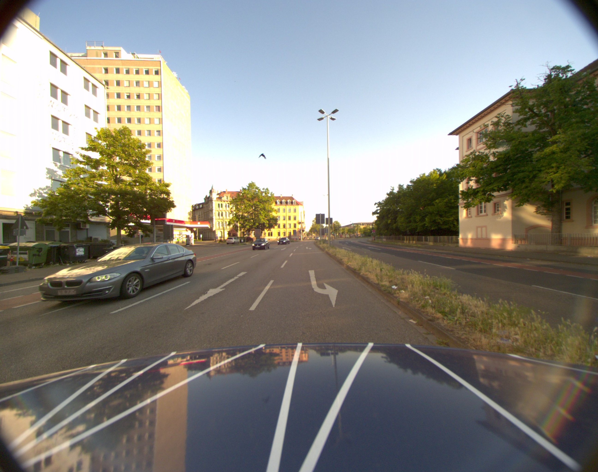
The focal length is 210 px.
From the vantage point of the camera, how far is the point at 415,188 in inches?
1238

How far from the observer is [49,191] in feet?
58.4

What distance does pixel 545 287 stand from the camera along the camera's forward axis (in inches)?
249

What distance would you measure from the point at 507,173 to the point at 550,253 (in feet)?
21.3

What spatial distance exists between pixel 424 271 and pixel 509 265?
6.01 meters

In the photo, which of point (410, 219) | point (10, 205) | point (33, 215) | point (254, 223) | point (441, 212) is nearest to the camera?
point (10, 205)

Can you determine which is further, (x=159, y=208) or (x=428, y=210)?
(x=428, y=210)

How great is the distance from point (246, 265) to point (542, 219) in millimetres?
23643

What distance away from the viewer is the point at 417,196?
102 feet

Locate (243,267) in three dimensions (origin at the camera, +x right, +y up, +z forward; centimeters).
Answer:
(-314, -164, 1162)

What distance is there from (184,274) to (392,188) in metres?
47.6

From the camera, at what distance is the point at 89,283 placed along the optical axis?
16.3ft

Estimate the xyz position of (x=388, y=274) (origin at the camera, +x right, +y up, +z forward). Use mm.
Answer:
(3094, -1277, 7354)

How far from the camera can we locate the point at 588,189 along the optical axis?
13339mm

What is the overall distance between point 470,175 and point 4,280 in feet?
91.7

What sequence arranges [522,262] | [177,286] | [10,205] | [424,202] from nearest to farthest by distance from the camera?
1. [177,286]
2. [522,262]
3. [10,205]
4. [424,202]

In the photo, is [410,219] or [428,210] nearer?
[428,210]

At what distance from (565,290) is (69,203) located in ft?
83.5

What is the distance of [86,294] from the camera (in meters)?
4.88

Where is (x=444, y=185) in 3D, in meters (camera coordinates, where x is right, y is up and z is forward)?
(20.29, 7.40, 29.50)

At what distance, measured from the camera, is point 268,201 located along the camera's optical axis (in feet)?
182

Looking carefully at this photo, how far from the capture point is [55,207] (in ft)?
47.5

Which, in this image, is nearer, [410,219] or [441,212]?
[441,212]
